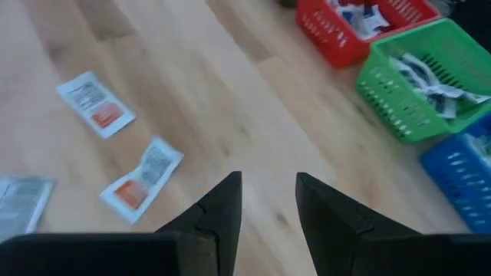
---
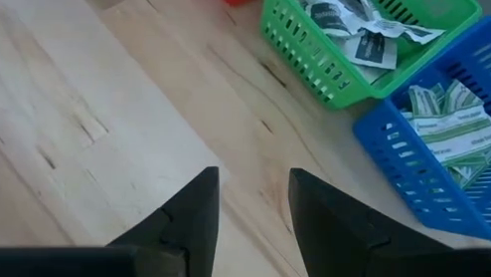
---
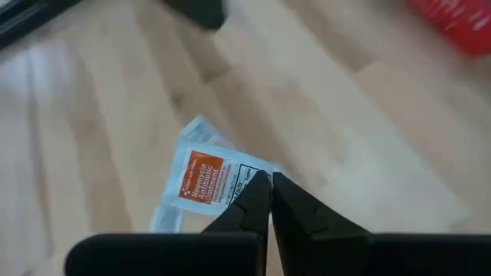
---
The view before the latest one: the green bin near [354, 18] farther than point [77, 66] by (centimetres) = 5
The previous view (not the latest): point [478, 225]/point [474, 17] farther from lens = point [474, 17]
